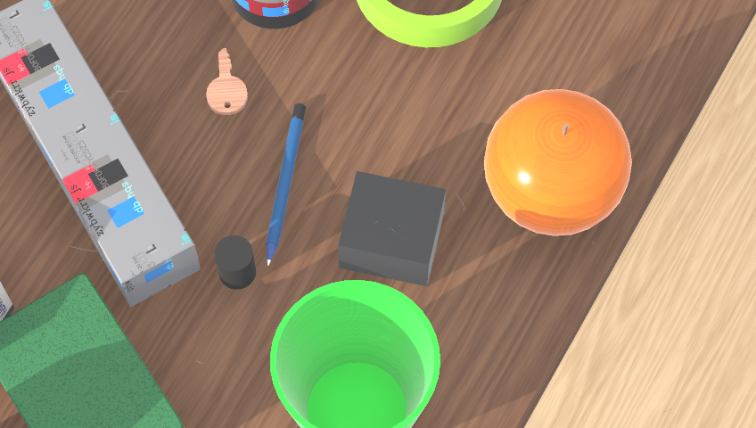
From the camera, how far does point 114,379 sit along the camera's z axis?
96.2 cm

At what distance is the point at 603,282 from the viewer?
40.80 inches

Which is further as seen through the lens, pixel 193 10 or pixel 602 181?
pixel 193 10

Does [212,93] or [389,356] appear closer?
[389,356]

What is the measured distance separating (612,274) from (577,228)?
1016 mm

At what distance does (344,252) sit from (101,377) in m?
0.151

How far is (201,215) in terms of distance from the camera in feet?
3.413

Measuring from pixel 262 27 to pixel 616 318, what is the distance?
979mm

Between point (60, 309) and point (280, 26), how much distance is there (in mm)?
229

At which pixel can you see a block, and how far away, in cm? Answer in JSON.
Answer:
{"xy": [391, 228], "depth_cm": 99.9}

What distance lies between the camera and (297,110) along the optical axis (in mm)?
1059

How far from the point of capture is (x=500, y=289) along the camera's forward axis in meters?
1.023

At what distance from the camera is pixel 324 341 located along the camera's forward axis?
3.177 feet

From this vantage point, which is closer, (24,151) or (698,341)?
(24,151)

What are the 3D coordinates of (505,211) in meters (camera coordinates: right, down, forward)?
(0.071, -0.001, 1.005)

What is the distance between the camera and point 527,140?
38.55 inches

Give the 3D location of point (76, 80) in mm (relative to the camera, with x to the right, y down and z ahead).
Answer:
(-173, -77, 1029)

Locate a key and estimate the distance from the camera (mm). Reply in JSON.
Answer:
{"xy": [226, 89], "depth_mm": 1068}

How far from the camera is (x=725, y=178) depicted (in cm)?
204.5
